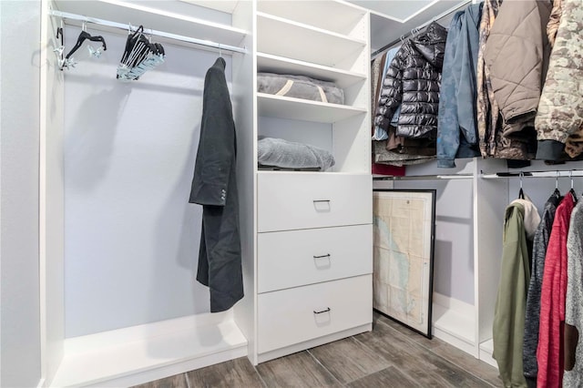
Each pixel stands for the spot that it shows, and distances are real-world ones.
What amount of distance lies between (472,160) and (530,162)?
25 cm

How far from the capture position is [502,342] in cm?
119

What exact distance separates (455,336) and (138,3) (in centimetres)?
240

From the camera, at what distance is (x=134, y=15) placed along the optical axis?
1.33 m

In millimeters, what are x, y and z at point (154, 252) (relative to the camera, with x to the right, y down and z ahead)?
(-730, 313, 1554)

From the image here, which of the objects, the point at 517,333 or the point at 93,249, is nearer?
the point at 517,333

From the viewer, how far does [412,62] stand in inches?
59.9

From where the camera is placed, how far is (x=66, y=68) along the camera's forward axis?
4.48 feet

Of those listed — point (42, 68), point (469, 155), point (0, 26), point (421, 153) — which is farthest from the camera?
point (421, 153)

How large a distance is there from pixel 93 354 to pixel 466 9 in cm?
238

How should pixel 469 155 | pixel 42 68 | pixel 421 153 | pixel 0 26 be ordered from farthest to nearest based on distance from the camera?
1. pixel 421 153
2. pixel 469 155
3. pixel 42 68
4. pixel 0 26

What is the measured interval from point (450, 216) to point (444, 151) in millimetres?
685

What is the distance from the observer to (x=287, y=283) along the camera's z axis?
1437 mm

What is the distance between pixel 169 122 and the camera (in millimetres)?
1584

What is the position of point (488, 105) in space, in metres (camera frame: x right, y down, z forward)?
(0.85, -0.38, 1.25)

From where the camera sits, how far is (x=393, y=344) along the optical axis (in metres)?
1.54

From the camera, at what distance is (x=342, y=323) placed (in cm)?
159

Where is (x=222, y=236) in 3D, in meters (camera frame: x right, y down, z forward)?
(-0.30, 0.19, 1.28)

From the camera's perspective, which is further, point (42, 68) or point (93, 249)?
point (93, 249)

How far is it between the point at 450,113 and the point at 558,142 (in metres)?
0.47

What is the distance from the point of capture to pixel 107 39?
1447 mm

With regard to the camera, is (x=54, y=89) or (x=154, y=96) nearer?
(x=54, y=89)

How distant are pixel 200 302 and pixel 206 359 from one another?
1.09 ft
